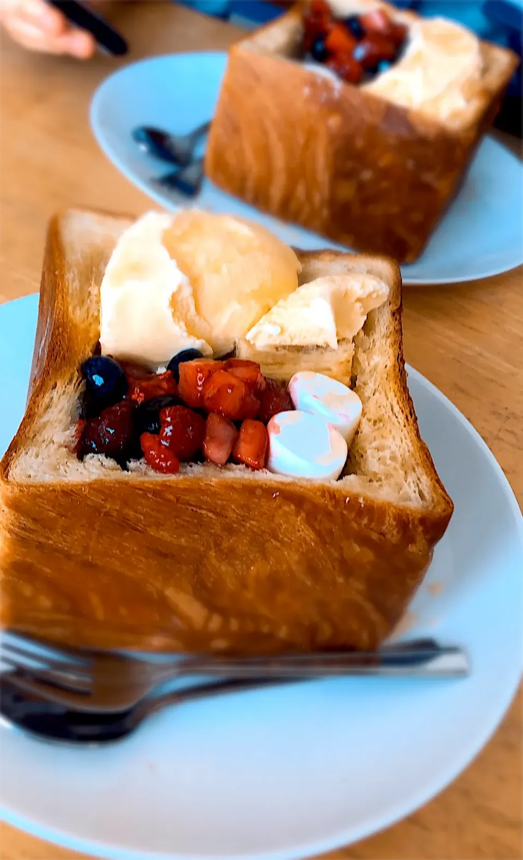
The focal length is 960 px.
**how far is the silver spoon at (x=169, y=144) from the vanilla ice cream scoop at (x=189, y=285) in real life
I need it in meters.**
Roughly 0.187 m.

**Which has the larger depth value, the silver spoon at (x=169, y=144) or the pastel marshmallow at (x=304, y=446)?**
I'd go with the silver spoon.

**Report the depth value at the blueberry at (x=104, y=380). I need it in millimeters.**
About 275 mm.

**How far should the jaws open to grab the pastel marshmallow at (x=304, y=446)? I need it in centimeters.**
That'd be about 2.3 cm.

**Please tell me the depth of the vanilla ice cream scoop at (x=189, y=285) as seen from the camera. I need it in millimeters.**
292 mm or so.

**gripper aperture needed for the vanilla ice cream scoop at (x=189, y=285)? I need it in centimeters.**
Close to 6.2 cm.

